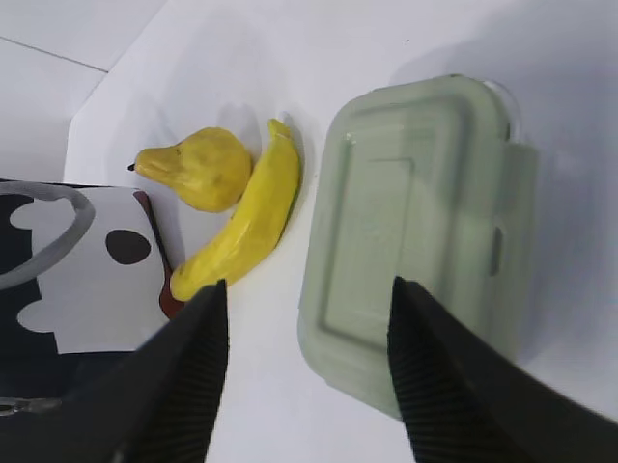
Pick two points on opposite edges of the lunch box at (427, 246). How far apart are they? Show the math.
Actual size ≈ 10.5 cm
Endpoints: (311, 229), (528, 261)
Apparent size = √((528 − 311)² + (261 − 229)²) = 219 px
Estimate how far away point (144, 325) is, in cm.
42.3
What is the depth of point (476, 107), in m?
0.189
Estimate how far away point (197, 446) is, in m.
0.095
